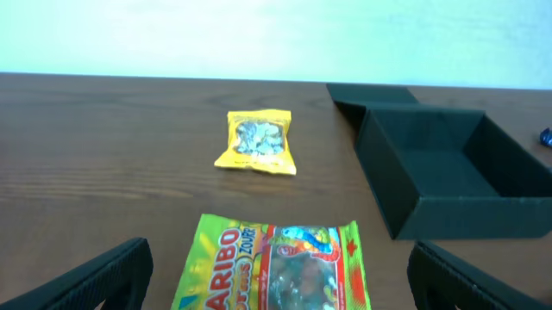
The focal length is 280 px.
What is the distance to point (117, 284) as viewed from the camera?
79 millimetres

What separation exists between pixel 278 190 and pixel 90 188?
243 mm

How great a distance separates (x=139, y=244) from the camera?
3.57 inches

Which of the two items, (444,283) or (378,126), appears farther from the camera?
(378,126)

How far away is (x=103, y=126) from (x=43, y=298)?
0.473 metres

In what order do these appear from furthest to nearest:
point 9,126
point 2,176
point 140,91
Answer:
point 140,91 > point 9,126 > point 2,176

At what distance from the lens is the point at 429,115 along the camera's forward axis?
17.27 inches

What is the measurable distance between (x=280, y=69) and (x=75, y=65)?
43.8cm

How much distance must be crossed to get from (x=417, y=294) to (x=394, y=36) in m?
0.640

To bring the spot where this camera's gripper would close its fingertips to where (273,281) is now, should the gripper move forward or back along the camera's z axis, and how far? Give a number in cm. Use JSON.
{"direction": "forward", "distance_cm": 16.5}

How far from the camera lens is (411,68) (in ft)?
2.174

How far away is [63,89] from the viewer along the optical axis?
53.5cm

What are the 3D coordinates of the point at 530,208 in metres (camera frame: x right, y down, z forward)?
(0.284, 0.060, 0.312)

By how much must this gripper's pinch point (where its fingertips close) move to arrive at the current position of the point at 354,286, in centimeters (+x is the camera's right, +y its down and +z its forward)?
(7.5, 9.5, 17.7)

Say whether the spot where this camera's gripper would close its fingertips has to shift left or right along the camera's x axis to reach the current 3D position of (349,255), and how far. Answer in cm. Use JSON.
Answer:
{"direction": "right", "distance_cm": 7.7}

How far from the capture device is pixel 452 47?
25.15 inches

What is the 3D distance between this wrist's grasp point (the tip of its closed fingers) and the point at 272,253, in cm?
19.5

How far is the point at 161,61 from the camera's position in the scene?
0.600m

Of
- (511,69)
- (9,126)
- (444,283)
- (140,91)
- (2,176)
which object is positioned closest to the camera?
(444,283)

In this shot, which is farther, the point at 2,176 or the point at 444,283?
the point at 2,176

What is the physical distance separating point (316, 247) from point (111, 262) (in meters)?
0.238

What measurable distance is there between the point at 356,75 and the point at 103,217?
57.8cm

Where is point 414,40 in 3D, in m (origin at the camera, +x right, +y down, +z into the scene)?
(0.303, -0.256, 0.620)

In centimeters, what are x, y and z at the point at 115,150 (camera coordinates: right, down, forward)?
(-24.5, -0.8, 41.7)

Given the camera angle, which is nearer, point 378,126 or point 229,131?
point 378,126

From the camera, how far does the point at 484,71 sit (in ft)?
2.249

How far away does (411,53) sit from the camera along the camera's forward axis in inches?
25.16
